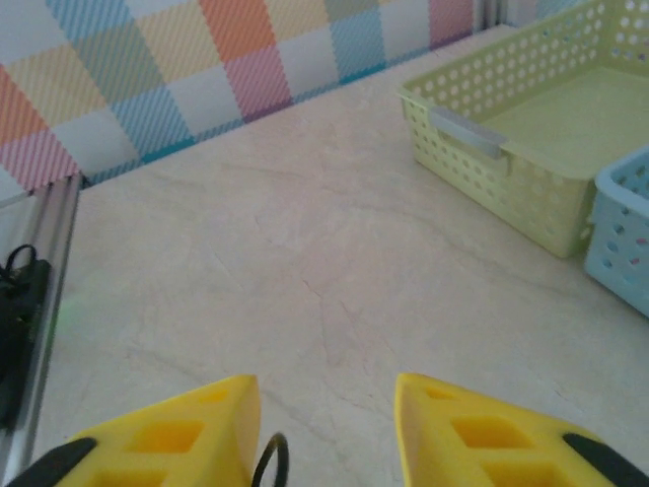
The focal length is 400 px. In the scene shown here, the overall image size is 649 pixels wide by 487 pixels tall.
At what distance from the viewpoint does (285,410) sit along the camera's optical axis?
0.856ft

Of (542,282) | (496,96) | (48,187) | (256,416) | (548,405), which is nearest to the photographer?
(256,416)

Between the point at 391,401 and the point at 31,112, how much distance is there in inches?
23.33

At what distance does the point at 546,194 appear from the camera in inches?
10.59

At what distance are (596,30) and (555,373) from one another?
40.8cm

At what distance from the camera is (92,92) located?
0.549m

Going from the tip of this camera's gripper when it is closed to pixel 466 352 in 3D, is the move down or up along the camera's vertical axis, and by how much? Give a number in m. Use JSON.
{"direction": "down", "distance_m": 0.036}

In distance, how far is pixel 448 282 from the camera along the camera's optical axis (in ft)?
0.998

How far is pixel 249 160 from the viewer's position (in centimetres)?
50.8

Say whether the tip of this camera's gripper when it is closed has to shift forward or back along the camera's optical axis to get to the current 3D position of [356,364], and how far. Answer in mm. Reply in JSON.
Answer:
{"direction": "forward", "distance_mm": 180}

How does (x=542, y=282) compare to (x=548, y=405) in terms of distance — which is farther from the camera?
(x=542, y=282)

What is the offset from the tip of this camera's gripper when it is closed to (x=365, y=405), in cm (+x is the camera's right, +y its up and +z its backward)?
(2.7, -6.6, -15.9)

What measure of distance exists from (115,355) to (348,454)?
211mm

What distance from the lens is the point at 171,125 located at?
61.3 cm

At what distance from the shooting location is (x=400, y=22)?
0.647m

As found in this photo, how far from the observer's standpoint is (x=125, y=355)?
32.5cm

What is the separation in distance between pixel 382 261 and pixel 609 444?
18.6cm

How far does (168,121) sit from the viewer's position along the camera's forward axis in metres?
0.609

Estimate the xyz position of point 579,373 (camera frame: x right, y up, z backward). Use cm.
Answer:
(15.5, -7.7, -23.5)

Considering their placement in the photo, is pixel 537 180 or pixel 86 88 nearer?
pixel 537 180

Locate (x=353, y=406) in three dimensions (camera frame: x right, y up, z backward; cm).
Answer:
(2.1, -10.3, -25.2)

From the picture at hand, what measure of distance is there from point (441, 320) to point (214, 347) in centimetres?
17.3

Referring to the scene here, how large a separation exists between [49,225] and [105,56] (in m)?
0.237

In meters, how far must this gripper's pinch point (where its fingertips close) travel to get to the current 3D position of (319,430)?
0.173

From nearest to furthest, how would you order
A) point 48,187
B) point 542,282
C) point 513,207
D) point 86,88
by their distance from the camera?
point 542,282 → point 513,207 → point 86,88 → point 48,187

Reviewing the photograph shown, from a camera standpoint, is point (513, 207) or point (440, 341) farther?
point (513, 207)

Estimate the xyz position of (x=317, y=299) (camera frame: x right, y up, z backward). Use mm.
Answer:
(-1, -44, -321)
